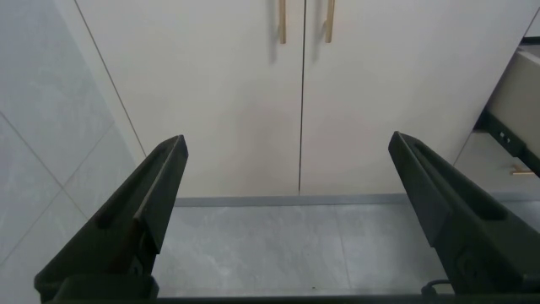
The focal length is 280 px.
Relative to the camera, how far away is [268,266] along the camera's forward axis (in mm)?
757

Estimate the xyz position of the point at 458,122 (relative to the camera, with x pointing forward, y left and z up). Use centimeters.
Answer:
(61.0, -43.2, 7.5)

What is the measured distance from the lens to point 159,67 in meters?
0.549

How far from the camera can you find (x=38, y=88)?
0.441 m

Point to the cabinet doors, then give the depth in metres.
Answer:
[308, 93], 0.577 metres

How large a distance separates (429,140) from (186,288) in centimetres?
72.1

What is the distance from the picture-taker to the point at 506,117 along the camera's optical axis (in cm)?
53.6

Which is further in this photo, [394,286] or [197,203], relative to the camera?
[197,203]

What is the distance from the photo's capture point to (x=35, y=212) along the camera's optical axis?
0.436 meters

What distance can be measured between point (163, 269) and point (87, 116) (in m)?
0.458

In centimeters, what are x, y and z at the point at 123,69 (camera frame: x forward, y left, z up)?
(55.5, 29.6, 17.7)

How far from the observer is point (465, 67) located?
525 millimetres

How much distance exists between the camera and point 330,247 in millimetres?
783

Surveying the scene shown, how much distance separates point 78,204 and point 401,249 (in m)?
0.801

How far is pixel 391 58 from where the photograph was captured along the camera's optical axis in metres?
0.520

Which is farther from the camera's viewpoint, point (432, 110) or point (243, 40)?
point (432, 110)

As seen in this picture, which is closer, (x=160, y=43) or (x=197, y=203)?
(x=160, y=43)

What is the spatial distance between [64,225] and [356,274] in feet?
2.222
